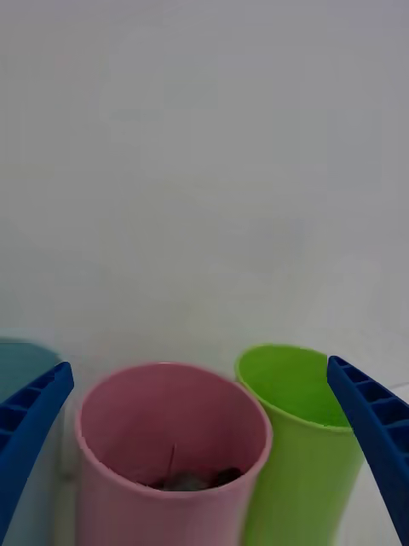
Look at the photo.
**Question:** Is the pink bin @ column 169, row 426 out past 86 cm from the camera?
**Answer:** nope

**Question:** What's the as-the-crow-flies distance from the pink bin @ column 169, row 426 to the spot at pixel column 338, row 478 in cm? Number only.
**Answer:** 18.0

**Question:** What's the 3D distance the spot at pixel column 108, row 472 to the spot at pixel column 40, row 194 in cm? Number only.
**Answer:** 28.3

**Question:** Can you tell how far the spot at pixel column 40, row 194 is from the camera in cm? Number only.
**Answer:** 36.1

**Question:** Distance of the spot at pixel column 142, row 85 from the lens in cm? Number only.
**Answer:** 37.4

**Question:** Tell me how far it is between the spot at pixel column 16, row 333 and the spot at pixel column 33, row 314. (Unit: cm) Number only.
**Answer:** 3.0

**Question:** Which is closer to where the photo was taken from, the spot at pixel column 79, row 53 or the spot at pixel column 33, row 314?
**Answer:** spot at pixel column 79, row 53

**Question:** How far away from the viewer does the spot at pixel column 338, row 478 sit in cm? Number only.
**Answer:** 32.6

